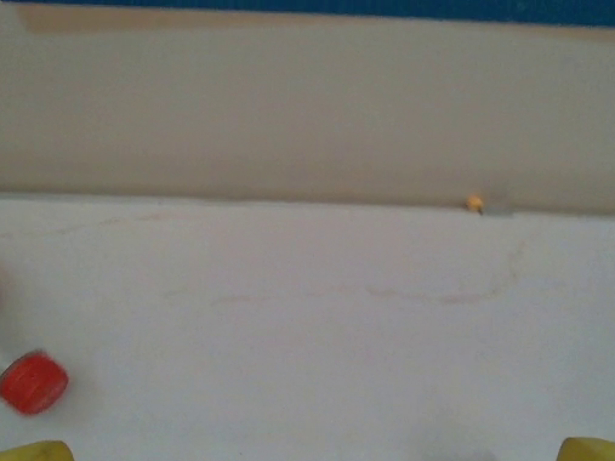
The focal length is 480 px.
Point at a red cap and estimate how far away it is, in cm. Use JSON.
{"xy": [34, 381], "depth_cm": 24.4}
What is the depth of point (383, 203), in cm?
35.7
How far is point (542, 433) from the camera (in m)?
0.271
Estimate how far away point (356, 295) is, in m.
0.307
